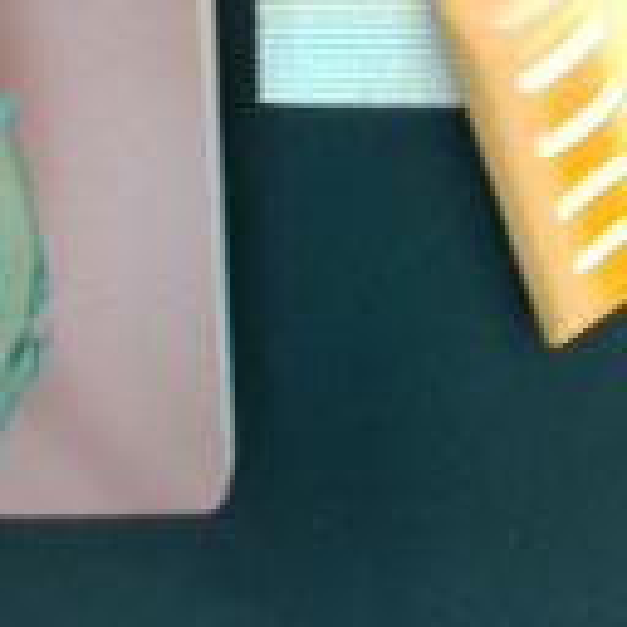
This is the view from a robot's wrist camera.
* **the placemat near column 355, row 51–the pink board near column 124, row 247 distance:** 0.079 meters
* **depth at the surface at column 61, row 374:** 0.185 meters
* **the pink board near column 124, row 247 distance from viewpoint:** 0.175 meters
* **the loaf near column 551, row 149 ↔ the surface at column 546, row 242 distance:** 0.022 meters
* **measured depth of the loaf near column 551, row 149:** 0.162 meters
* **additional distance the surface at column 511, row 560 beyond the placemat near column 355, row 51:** 0.057 meters
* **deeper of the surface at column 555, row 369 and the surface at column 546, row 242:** The surface at column 555, row 369
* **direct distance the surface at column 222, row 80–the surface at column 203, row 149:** 0.020 meters
